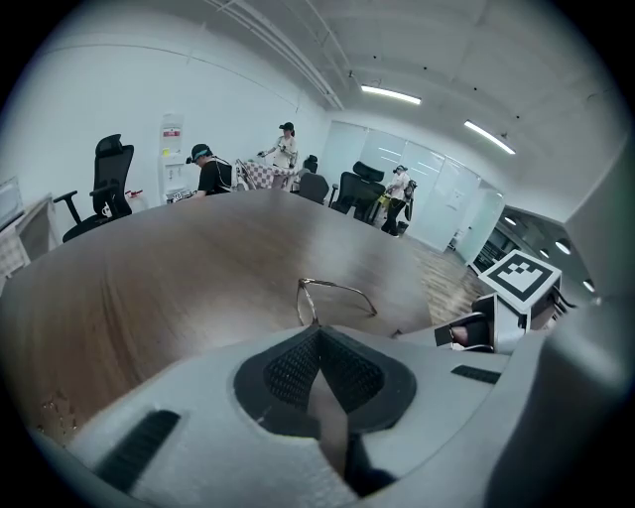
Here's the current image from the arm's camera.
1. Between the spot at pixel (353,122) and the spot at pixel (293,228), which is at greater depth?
the spot at pixel (353,122)
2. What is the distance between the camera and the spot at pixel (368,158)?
around 3.4 m
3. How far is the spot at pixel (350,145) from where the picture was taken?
around 3.4 m
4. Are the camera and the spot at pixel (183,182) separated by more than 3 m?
no
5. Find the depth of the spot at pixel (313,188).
around 2.0 m
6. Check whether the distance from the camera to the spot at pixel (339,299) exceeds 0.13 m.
yes
